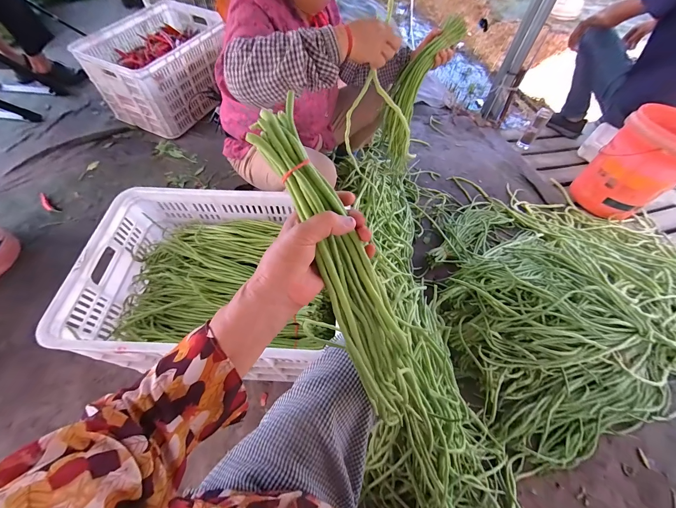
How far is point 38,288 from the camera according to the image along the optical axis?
102.2 cm

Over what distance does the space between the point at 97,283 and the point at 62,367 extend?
14.77 inches

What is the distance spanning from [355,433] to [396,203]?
0.81 m

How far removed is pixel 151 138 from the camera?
1.40m

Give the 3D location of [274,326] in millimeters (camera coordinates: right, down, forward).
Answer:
(-60, 69, 272)

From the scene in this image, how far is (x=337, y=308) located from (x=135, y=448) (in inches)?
7.82

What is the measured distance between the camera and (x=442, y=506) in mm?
573

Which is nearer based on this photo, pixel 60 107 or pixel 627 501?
pixel 627 501

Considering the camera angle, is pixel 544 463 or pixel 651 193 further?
pixel 651 193

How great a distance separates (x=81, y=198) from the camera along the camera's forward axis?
1.23 m

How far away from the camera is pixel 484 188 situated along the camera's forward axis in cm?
124.1

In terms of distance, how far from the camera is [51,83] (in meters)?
1.64

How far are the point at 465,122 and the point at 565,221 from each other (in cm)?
77.3

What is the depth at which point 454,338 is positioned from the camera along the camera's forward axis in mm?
790

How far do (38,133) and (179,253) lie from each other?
1388 millimetres

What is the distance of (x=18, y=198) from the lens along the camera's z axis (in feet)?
3.96

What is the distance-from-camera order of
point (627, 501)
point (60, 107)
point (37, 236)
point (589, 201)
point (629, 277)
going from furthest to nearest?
point (60, 107) > point (589, 201) > point (37, 236) > point (629, 277) > point (627, 501)

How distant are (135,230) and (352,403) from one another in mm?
754

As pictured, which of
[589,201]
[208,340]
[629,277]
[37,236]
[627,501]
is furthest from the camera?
[589,201]

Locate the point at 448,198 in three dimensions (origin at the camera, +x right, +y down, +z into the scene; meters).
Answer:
(0.451, -0.226, 1.175)

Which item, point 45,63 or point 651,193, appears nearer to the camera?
point 651,193

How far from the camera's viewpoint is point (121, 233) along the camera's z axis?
75.3 centimetres

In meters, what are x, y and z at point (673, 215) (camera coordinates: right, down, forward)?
(1.512, -0.172, 1.297)
